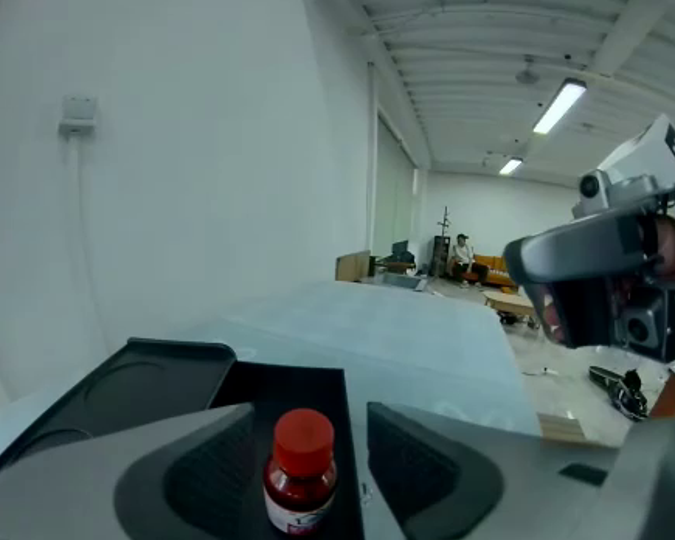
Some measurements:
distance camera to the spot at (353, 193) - 1.71 m
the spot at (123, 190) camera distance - 0.44 m
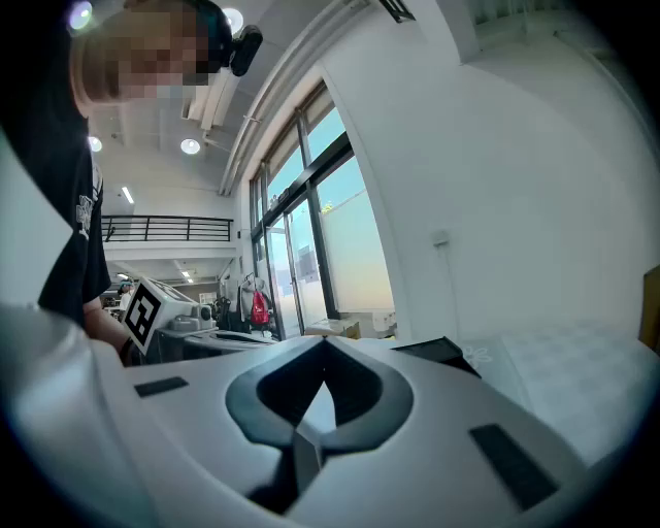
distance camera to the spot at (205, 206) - 3.97 m
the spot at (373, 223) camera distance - 1.47 m
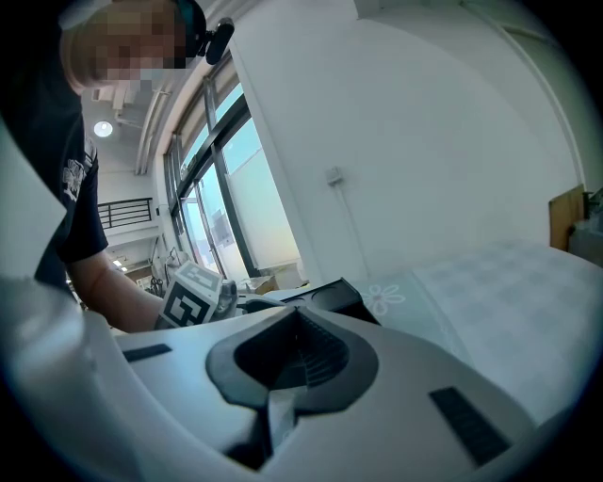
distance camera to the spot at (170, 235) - 2.76 m
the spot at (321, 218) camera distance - 0.82 m
